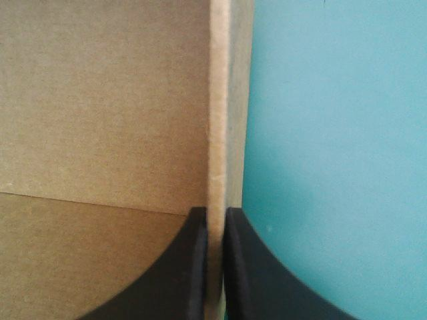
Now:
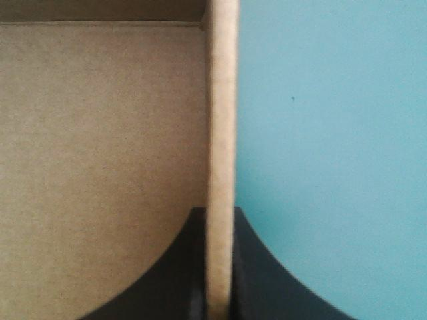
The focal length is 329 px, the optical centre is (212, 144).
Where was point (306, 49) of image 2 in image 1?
out of view
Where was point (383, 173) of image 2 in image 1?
[403, 60]
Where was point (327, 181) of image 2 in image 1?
[353, 69]
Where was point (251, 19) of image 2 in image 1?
out of view
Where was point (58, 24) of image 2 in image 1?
out of view
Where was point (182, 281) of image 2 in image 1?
on the gripper
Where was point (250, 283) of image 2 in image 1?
on the gripper
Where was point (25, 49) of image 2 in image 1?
out of view
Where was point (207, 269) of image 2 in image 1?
on the gripper
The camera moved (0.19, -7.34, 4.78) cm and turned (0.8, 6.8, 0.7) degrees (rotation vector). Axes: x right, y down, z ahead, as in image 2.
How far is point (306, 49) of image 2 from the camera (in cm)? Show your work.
Match in image 1: out of view, so can't triangulate
Estimated depth ≈ 20.1 cm
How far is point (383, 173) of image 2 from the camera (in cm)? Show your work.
Match in image 1: (403, 60)
Lens distortion: small
Without the rotation = (403, 60) rotated by (-0.8, -6.8, -0.7) degrees = (352, 68)
Shift in y = 68 - 173 = -105 px
Pixels from centre = 68 - 144 = -76 px
Depth = (focal length × move down - pixels from centre × move ahead) / shift = (329 × (-7.34) - (-76) × 4.78) / (-105) = (-2414.86 - (-363.28)) / (-105) = -2051.58 / (-105) = 19.5 cm
